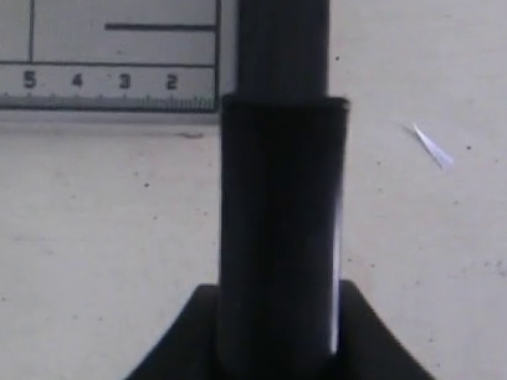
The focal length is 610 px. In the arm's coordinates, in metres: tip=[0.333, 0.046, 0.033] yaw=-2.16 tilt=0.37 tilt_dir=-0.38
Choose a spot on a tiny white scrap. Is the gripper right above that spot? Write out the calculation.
Tiny white scrap: at (430, 148)
Spot straight below the gripper: (271, 325)
Error right in the picture: about 0.039 m
Error up in the picture: about 0.037 m
Picture right, in the arm's axes = (cos(yaw), sin(yaw)) = (cos(-2.16), sin(-2.16)) = (-0.556, -0.831)
Picture up, in the arm's axes = (-sin(yaw), cos(yaw)) = (0.831, -0.556)
Move = error right * picture right + error up * picture up = 0.039 * (-0.556, -0.831) + 0.037 * (0.831, -0.556) = (0.009, -0.053) m
Target = tip + move = (0.333, 0.046) + (0.009, -0.053) = (0.342, -0.007) m
Distance to move = sqrt(0.009^2 + (-0.053)^2) = 0.054 m
Lined up (within 0.02 m)? 0.054 >= 0.02, so no
